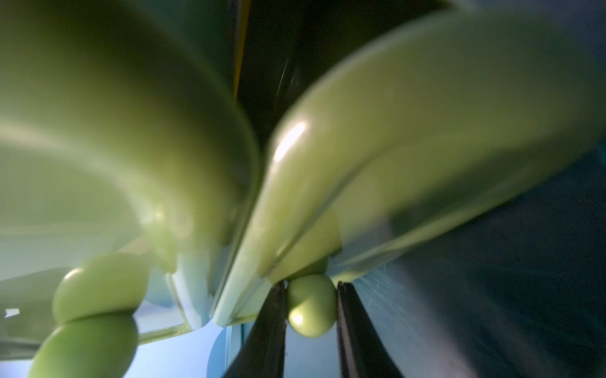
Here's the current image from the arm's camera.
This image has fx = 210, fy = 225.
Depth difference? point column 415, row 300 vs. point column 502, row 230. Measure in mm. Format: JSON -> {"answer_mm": 23}
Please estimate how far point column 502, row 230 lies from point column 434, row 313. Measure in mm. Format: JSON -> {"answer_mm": 37}
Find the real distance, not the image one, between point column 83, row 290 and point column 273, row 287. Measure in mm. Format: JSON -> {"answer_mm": 66}
